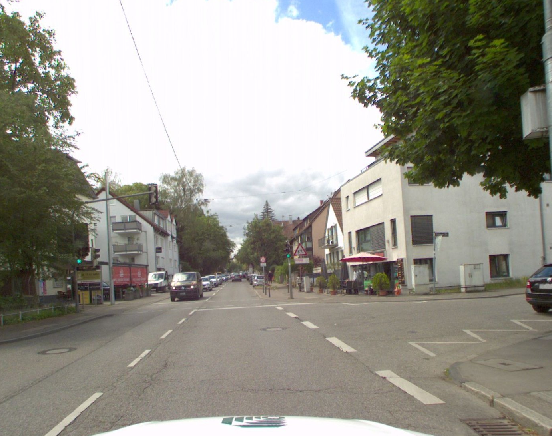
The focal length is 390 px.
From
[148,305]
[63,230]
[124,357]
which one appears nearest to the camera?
[124,357]

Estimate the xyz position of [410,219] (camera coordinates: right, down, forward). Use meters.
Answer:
(7.46, 0.20, 22.54)

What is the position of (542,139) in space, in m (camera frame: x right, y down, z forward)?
(2.88, -0.81, 4.60)

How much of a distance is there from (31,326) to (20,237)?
2983mm

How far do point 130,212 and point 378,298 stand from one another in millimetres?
38335

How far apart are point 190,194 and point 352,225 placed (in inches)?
1838

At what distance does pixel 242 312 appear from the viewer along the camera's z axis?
51.5ft

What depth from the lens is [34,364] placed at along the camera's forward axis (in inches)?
268

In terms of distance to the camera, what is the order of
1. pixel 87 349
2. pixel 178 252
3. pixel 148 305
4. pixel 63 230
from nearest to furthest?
pixel 87 349 < pixel 63 230 < pixel 148 305 < pixel 178 252

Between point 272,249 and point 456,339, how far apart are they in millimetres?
31873

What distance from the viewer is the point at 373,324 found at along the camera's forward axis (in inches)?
418

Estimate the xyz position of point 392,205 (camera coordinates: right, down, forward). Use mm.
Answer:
(6780, -642, 23802)

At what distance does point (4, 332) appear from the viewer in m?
10.9

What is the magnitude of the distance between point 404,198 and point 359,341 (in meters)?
15.8

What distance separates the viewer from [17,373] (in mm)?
6020

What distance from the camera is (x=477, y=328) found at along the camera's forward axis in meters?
9.34

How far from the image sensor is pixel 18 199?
10812mm

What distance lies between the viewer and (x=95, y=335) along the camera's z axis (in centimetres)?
1032

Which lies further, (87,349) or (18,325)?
(18,325)

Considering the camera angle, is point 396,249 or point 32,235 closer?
point 32,235

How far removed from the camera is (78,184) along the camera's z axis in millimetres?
14656

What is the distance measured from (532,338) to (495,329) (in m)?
1.44

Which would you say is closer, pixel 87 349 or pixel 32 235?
pixel 87 349
